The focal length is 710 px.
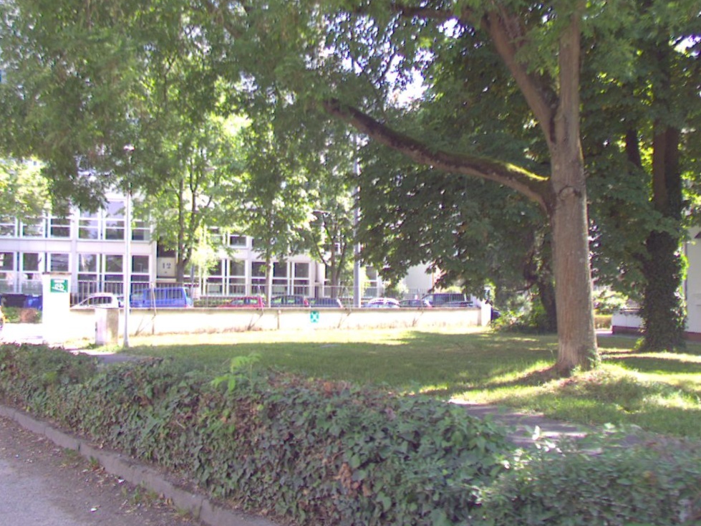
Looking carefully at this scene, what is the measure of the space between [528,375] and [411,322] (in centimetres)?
1772

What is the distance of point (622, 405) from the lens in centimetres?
820

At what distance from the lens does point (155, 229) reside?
4958 centimetres

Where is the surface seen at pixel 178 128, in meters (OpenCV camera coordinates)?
(-3.55, -2.69, 14.49)

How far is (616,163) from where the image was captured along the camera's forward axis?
14888 millimetres

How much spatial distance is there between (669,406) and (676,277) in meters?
8.82

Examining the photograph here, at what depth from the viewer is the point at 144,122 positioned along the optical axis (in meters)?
7.62

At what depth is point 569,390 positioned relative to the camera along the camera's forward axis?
8.83 m

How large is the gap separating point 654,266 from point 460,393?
30.7ft

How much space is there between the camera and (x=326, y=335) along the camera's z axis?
22.7 meters

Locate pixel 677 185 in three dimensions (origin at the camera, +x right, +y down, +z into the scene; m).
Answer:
(7.15, -1.65, 16.53)

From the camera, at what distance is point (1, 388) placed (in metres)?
8.16

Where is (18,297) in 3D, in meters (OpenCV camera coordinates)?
(-19.91, 2.01, 41.18)

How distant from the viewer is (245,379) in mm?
10465

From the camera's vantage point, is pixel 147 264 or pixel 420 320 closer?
pixel 420 320

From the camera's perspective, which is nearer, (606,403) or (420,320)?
(606,403)

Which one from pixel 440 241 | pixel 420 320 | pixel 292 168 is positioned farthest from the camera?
pixel 420 320

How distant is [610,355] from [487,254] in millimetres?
4932

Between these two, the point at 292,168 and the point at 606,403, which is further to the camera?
the point at 292,168

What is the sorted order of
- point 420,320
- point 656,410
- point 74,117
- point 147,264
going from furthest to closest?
point 147,264 > point 420,320 > point 656,410 > point 74,117

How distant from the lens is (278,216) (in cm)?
3005

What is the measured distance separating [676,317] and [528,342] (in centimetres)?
455

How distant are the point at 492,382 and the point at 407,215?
5.74m
